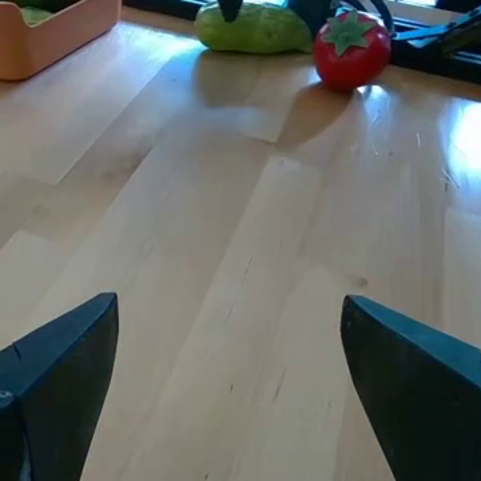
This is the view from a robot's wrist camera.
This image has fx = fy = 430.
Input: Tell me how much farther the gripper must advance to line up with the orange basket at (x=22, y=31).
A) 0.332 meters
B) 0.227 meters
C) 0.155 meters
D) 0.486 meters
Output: A)
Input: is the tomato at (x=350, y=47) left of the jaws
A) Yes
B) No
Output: B)
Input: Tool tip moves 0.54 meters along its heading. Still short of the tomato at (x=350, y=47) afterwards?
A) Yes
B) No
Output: B)
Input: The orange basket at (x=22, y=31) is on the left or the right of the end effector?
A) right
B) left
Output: B)
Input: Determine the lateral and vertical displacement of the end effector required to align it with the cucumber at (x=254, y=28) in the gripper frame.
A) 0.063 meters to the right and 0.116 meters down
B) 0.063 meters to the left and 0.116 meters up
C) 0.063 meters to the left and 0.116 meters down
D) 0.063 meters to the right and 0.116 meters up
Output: D)
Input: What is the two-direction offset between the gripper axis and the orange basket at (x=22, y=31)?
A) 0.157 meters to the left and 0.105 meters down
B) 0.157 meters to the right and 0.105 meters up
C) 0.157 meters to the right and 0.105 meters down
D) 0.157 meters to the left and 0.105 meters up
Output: D)
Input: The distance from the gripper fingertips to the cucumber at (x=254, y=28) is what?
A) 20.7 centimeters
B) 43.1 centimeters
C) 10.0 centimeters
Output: B)
